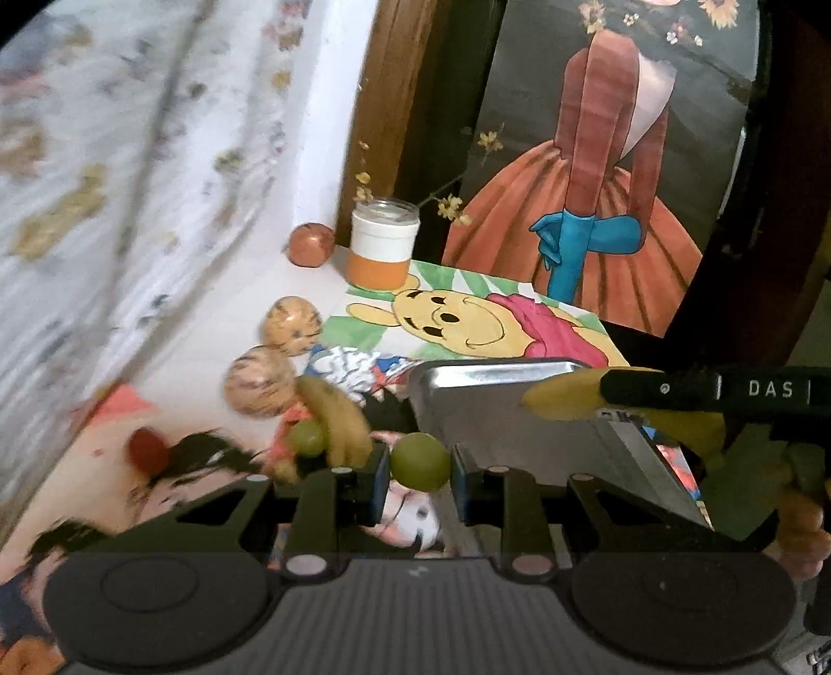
<question>What's the grasp width for the orange-and-white jar?
[A] 4.7 cm [B] 7.7 cm</question>
<answer>[B]</answer>
<question>How far is the orange-and-white jar from me, looking through this camera?
[A] 43.0 cm [B] 21.6 cm</question>
<answer>[A]</answer>
<question>Of the reddish fruit at (x=148, y=453) and the metal tray, which has the smaller depth?
[A] the reddish fruit [B] the metal tray</question>
<answer>[A]</answer>
